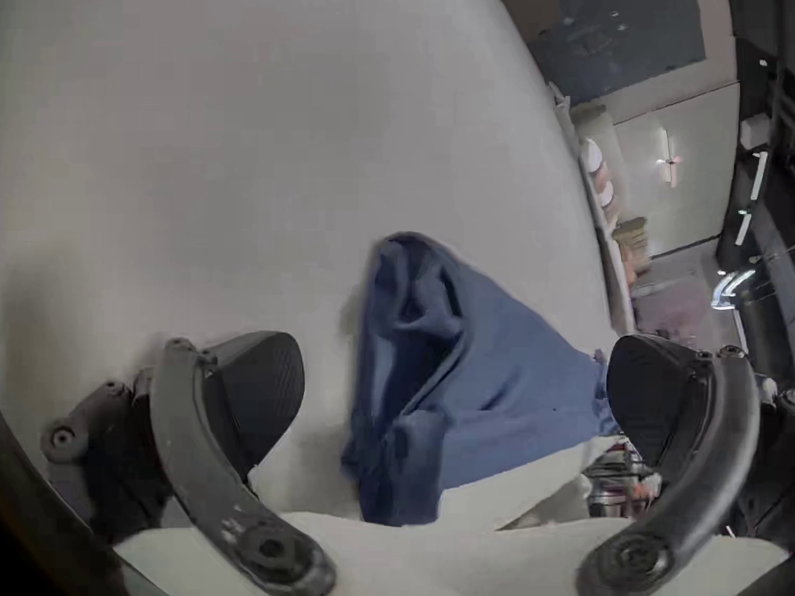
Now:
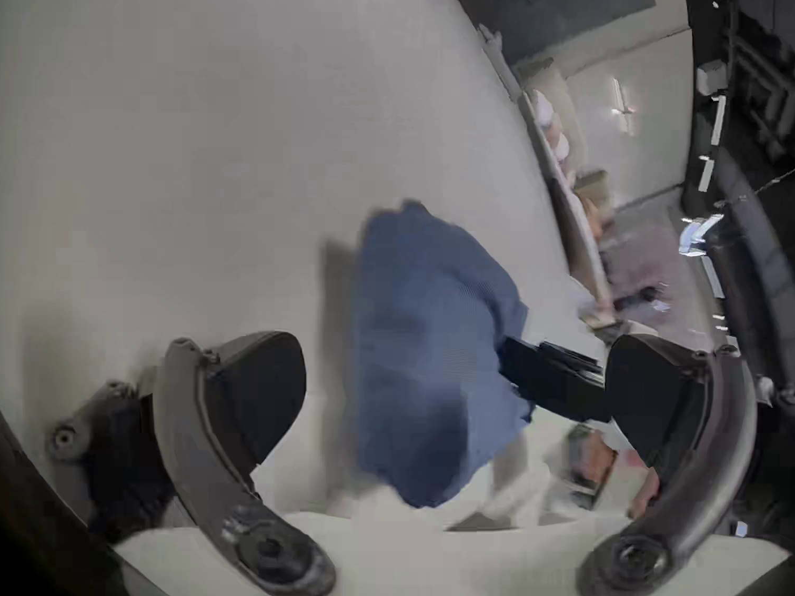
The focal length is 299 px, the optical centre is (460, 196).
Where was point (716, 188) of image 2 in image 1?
[752, 243]
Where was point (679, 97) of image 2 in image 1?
[723, 150]
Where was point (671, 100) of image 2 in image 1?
[715, 152]
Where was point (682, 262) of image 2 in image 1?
[713, 315]
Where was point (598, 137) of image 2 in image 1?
[641, 185]
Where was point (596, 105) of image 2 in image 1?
[643, 154]
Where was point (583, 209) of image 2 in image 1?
[621, 255]
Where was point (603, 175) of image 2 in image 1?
[642, 223]
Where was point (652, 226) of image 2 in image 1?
[686, 278]
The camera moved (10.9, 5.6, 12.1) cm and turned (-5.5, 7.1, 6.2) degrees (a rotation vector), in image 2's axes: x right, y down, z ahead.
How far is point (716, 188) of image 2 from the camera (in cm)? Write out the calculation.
Same point in image 1: (752, 243)
Lens distortion: too large to triangulate
Depth by eye: about 368.2 cm
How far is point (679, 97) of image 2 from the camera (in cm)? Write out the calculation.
Same point in image 1: (723, 150)
Lens distortion: too large to triangulate
Depth by eye: about 337.2 cm
